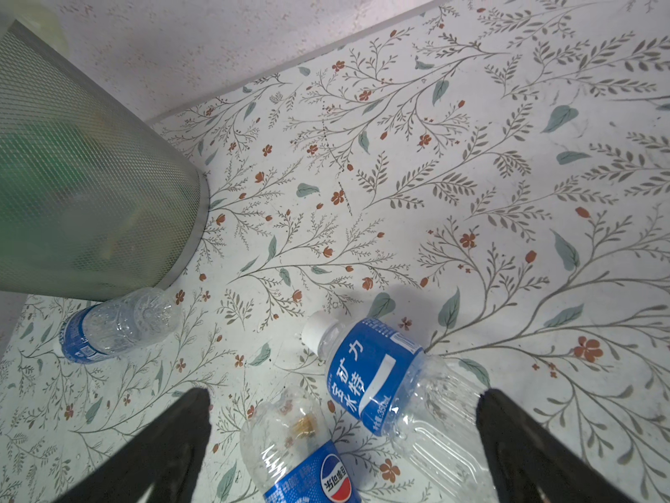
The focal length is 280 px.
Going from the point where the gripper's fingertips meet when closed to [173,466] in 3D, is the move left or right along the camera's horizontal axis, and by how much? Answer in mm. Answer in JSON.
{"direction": "left", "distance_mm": 50}

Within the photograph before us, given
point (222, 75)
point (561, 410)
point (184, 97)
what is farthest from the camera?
point (184, 97)

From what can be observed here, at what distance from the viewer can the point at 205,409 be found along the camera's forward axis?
97mm

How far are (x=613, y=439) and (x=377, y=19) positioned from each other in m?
0.505

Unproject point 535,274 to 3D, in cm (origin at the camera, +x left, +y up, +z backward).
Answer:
(-15.9, -1.7, -21.6)

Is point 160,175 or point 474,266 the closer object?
point 474,266

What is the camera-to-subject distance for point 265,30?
1.449 ft

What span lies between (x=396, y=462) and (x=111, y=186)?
0.355 metres

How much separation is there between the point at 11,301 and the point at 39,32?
0.517m

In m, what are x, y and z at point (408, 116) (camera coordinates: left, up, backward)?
(-0.084, 0.143, -0.314)

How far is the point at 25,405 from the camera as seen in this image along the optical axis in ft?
1.422

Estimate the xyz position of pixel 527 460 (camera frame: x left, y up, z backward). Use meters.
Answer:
(-0.050, -0.050, -0.072)

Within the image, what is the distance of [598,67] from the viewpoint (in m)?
0.244

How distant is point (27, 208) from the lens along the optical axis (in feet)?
0.814

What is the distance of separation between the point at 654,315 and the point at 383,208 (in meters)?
0.213

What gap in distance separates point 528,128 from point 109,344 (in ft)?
1.584

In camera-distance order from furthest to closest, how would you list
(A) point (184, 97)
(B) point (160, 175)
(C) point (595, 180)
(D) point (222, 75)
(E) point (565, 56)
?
(A) point (184, 97) > (D) point (222, 75) > (B) point (160, 175) > (E) point (565, 56) > (C) point (595, 180)

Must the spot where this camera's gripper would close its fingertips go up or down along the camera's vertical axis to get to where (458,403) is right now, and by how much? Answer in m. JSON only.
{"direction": "down", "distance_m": 0.059}

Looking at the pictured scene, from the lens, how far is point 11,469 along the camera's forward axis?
0.401 m

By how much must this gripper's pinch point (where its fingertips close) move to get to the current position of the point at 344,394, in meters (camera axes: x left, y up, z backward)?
(-0.002, -0.041, -0.097)

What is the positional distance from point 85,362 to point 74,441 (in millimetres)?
104

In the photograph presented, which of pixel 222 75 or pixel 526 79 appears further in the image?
pixel 222 75

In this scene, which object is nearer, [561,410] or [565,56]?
[561,410]

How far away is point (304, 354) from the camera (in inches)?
10.93

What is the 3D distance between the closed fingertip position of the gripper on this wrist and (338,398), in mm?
114

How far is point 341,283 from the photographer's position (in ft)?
0.932

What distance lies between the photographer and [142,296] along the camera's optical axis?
0.327 m
